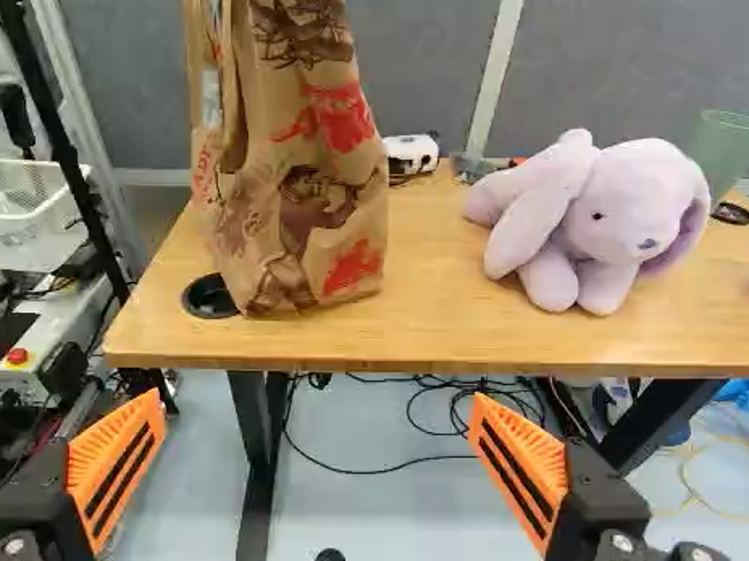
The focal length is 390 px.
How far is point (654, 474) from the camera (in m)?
1.001
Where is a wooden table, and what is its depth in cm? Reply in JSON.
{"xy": [436, 289], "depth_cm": 49.7}
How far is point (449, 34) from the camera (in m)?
0.742
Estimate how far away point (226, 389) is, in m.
1.258
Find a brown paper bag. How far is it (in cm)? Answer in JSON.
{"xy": [310, 160], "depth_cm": 32.6}
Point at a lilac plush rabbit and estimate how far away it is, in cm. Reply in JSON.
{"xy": [617, 215], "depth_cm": 38.1}
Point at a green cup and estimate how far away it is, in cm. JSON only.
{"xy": [725, 152], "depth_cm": 51.7}
